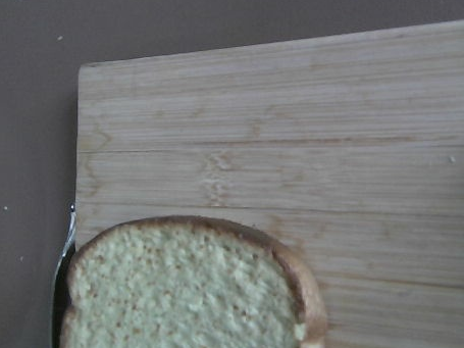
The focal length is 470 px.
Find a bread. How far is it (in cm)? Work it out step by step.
Location: (195, 312)
Endpoints: (66, 313), (324, 313)
Apparent span = 324 - 66 = 258 px
Actual span ≈ 9.5 cm
Distance = focal length · actual span / apparent span = 470 · 9.5 / 258 = 17.3 cm
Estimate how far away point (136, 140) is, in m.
0.210
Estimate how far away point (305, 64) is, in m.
0.184
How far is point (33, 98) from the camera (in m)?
0.253
